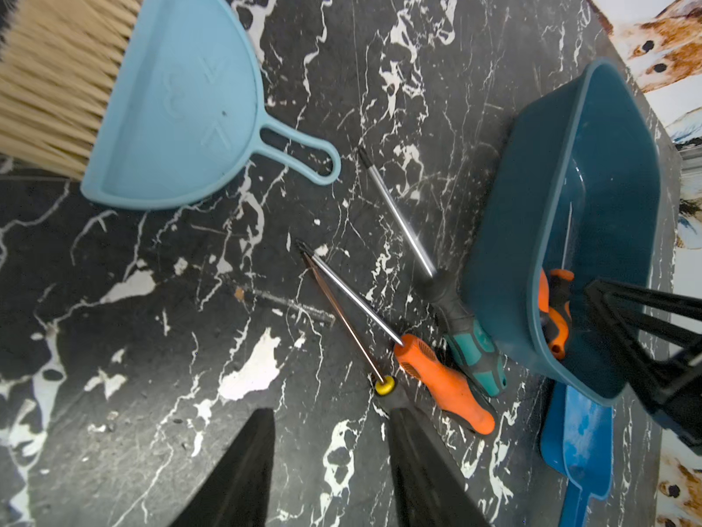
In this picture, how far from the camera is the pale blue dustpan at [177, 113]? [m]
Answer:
0.141
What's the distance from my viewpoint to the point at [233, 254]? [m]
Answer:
0.159
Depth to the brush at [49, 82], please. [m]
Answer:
0.115
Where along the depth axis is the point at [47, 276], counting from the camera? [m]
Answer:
0.120
